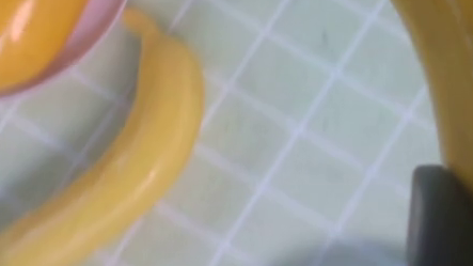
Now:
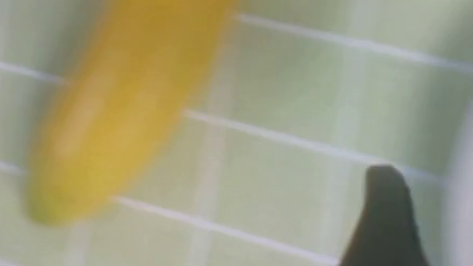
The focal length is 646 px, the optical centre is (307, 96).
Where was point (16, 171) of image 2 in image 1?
out of view
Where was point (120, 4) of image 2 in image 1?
[89, 192]
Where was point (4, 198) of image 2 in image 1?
out of view
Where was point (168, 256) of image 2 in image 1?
out of view
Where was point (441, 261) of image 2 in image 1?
out of view
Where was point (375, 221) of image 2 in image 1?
on the gripper
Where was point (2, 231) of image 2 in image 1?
out of view
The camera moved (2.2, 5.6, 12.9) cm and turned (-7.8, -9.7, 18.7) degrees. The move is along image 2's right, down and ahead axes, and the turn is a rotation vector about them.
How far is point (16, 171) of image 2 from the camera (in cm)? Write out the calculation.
In image 1: out of view, so can't triangulate
Depth ≈ 27.0 cm
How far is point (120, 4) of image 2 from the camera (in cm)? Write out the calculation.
In image 1: (89, 192)
Lens distortion: small
Without the rotation = (89, 192) rotated by (7.8, 9.7, -18.7) degrees = (232, 147)
Shift in y = 147 − 4 = 143 px
Pixels from centre = 147 − 96 = 51 px
Depth = (focal length × move down − pixels from centre × move ahead) ÷ shift = (646 × 5.6 − 51 × 12.9) ÷ 143 = (3617.6 − 657.9) ÷ 143 = 2959.7 ÷ 143 = 20.7 cm
